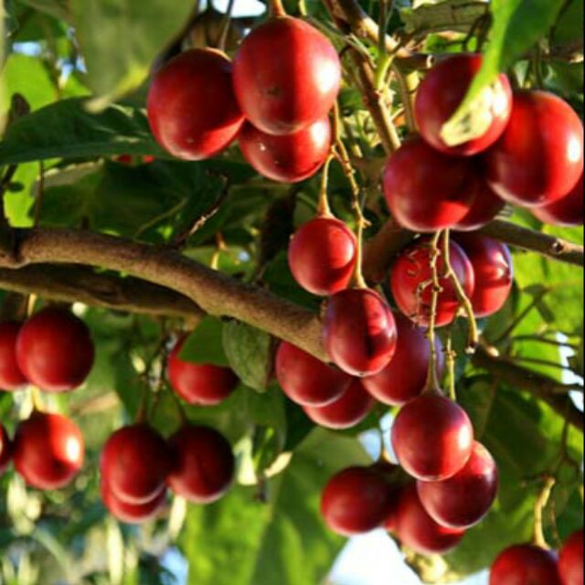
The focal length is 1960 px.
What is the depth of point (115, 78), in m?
0.665
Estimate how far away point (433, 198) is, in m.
0.910
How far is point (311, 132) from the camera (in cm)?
97.3
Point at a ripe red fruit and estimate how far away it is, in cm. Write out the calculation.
Position in the image: (286, 76)
Edge pixels: (277, 134), (294, 18)
Apparent size = sqrt((294 - 277)^2 + (134 - 18)^2) = 117 px
Actual size ≈ 5.5 cm
Distance = focal length * actual size / apparent size = 1960 * 5.5 / 117 = 92.1 cm
